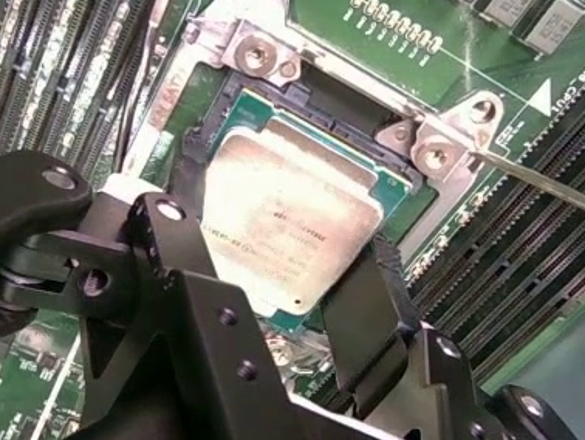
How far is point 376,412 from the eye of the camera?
4.50 inches

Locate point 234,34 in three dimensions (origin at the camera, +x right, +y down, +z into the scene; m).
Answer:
(-0.012, -0.039, 0.131)

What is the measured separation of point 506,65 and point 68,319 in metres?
0.13

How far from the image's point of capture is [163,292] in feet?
0.30

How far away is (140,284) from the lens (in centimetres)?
10.2

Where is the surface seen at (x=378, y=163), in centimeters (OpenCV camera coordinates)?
(1.9, -1.3, 14.4)

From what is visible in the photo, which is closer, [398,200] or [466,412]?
[466,412]

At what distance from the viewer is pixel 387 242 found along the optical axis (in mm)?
154

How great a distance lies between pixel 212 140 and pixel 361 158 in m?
0.03

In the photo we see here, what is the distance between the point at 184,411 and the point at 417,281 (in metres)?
0.10

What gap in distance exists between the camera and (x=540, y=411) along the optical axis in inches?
4.52

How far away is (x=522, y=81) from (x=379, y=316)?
6.0cm

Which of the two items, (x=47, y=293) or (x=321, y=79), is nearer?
(x=47, y=293)

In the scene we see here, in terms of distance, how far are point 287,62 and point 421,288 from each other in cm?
7.1

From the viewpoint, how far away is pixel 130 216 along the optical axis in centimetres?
11.4

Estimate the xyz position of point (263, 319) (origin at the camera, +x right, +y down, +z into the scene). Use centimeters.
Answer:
(-0.8, 2.7, 16.3)

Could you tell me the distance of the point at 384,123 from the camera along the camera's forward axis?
0.14 meters

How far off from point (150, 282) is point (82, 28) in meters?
0.06

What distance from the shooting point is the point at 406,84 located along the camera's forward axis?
0.14 m

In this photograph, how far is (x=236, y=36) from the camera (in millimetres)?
128

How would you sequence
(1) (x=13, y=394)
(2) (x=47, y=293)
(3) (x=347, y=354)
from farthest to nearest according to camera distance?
(1) (x=13, y=394), (3) (x=347, y=354), (2) (x=47, y=293)

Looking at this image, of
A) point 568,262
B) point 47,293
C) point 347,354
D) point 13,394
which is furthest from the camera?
point 13,394
